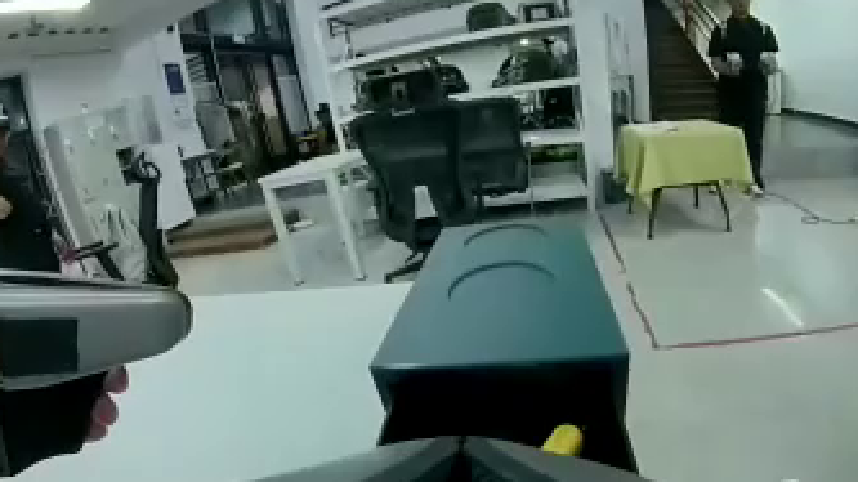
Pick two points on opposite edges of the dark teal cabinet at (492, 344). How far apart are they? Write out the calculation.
Physical span ≈ 15.0 cm
Opposite edges: (380, 344), (624, 344)
Span in the image = 624 - 380 = 244 px
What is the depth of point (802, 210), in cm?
235.1
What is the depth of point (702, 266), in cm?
194.6
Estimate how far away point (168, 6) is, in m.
3.299
